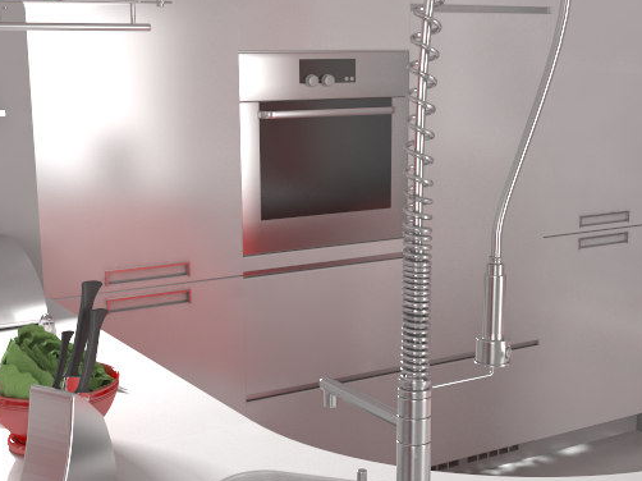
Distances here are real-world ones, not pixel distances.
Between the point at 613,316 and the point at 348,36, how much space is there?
1591 millimetres

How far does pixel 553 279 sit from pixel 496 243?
281 centimetres

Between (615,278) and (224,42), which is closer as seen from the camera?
(224,42)

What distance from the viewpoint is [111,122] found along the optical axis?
3131mm

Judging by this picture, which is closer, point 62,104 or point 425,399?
point 425,399

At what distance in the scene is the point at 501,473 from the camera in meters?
4.08

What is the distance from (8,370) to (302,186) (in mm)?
1701

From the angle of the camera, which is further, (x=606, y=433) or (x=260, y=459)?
(x=606, y=433)

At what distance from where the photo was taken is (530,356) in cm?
408

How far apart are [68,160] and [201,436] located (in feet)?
4.24

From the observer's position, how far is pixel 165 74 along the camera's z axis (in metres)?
3.19

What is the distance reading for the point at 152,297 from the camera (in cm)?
328

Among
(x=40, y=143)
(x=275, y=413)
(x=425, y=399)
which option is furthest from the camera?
(x=275, y=413)

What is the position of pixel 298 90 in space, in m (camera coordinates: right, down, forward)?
(-0.06, -0.44, 3.42)

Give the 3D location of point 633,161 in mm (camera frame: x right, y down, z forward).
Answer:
(1168, -294, 4198)

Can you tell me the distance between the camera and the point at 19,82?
2.99m

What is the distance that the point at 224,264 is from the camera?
3.37 metres

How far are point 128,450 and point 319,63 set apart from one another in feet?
5.78

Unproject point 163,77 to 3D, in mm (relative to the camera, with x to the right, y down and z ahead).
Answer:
(-432, -446, 3188)

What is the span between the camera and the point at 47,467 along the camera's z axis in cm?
171

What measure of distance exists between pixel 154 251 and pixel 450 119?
1.10 meters

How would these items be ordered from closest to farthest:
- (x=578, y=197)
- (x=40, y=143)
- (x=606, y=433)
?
(x=40, y=143), (x=578, y=197), (x=606, y=433)

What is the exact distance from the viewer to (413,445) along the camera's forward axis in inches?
51.8
